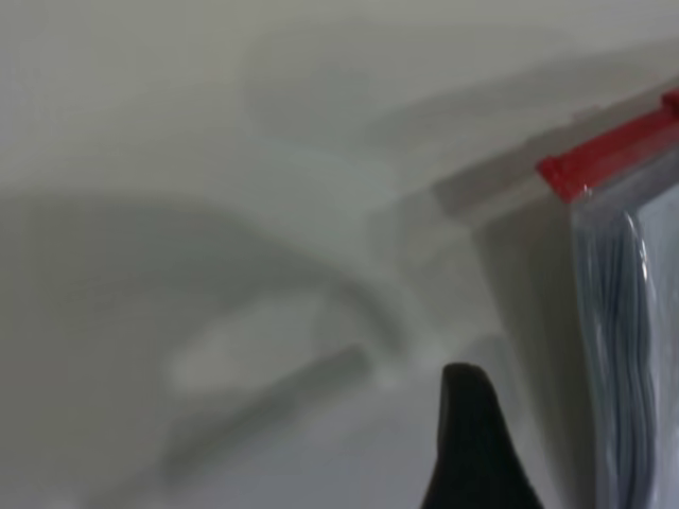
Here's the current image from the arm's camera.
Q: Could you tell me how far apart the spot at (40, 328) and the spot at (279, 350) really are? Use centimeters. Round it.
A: I'd say 5 centimeters.
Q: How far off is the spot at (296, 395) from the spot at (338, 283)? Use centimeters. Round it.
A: approx 3 centimeters
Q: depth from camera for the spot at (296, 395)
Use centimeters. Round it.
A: The depth is 15 centimeters.
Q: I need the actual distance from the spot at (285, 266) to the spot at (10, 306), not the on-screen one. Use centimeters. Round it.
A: The distance is about 6 centimeters.
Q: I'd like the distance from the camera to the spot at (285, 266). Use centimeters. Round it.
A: Around 15 centimeters.
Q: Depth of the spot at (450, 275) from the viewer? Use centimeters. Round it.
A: Approximately 17 centimeters.
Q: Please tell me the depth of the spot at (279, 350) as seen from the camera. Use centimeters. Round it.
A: 15 centimeters from the camera.
